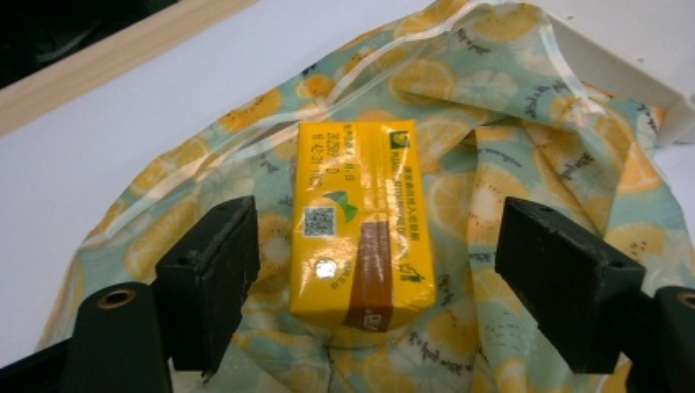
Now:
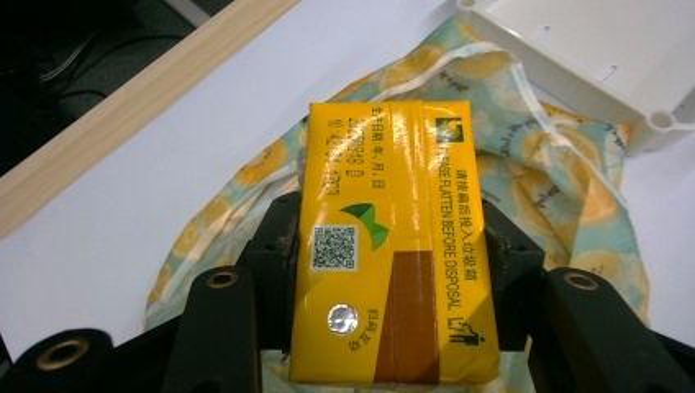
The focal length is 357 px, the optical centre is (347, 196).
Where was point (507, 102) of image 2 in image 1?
[533, 65]
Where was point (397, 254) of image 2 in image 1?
moved
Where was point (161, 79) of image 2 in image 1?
[155, 33]
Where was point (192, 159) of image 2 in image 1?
[174, 108]
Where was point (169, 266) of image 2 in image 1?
[123, 201]
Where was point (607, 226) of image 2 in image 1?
[649, 197]
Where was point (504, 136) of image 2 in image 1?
[530, 96]
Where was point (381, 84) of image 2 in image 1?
[395, 32]
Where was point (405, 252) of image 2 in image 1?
moved
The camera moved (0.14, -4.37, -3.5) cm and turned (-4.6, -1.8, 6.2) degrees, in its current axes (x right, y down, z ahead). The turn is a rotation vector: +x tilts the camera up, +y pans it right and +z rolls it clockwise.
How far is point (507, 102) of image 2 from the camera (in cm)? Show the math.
Same point in image 1: (533, 65)
Lens distortion: small
Without the rotation = (533, 65) rotated by (4.6, 1.8, -6.2) degrees = (537, 8)
Disparity in y = 8 - 102 = -94 px
Pixels from centre = 8 - 196 = -188 px
Depth = (focal length · move down - pixels from centre · move ahead) / disparity = (357 · (-4.37) - (-188) · (-3.5)) / (-94) = (-1560.09 - 658) / (-94) = -2218.09 / (-94) = 23.6 cm
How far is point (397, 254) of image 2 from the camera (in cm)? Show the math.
Same point in image 1: it moved, so can't triangulate
Estimated depth ≈ 6.9 cm
